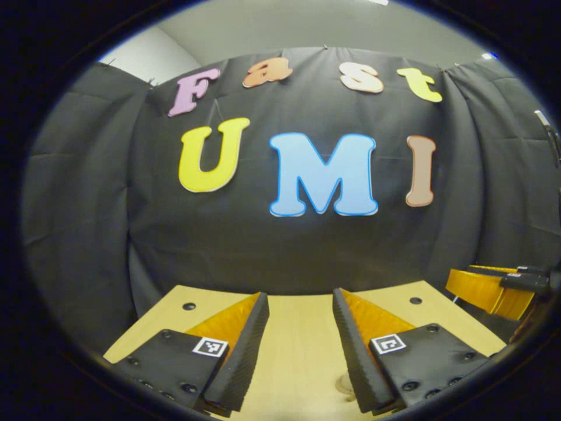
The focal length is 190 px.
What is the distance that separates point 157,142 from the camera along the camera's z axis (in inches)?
19.82

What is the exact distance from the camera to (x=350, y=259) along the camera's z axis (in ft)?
1.66

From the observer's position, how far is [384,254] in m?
0.49

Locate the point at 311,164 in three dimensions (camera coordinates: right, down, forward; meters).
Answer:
(0.079, -0.140, 0.469)

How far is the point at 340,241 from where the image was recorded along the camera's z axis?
49.7 centimetres

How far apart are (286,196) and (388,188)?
0.29 meters

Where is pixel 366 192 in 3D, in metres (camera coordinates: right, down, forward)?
(0.234, -0.056, 0.464)

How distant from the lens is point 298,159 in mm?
470

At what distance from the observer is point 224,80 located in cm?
45.8

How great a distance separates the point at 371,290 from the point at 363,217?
11.96 inches

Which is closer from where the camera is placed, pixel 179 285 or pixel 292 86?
pixel 292 86

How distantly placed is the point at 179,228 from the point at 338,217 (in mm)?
497

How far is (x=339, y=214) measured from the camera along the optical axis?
48.5 cm

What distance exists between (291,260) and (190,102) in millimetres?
684

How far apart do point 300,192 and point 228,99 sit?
403 millimetres

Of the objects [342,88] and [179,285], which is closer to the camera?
[342,88]

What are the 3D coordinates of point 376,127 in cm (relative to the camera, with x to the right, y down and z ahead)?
(26.2, -27.0, 42.2)

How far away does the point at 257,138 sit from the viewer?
0.47 m

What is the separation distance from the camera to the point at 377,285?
520 mm

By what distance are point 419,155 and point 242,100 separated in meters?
0.57
